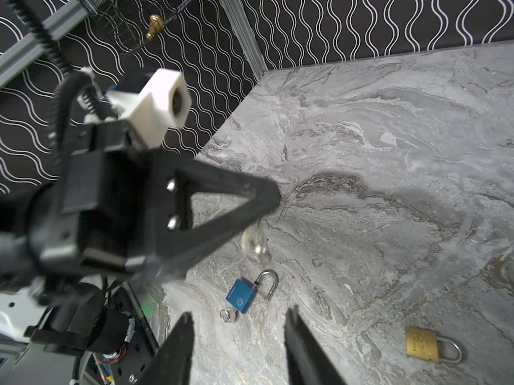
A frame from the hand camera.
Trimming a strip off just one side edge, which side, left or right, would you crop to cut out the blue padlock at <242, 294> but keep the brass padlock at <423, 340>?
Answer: left
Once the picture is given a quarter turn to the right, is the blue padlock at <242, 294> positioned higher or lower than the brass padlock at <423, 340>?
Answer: higher
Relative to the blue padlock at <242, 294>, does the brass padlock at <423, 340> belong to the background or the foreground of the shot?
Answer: the foreground
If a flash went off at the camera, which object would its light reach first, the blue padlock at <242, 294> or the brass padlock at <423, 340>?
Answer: the brass padlock
